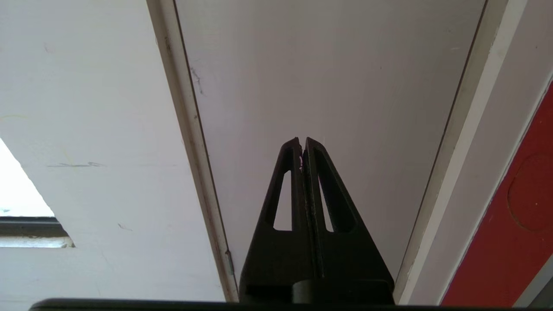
- Find the distance between the surface at (x=498, y=228) and the camera.
Options: 59.4 cm | 31.4 cm
- 59.4 cm
- Find the distance between the surface at (x=312, y=78) and the camera.
Options: 143.4 cm | 87.6 cm | 53.6 cm
- 53.6 cm
- Find the distance between the surface at (x=159, y=31) and the camera.
Options: 88.9 cm | 26.8 cm | 162.1 cm | 48.8 cm
- 48.8 cm
- Find the distance between the surface at (x=157, y=35) and the camera.
Options: 28.1 cm | 48.3 cm
- 48.3 cm
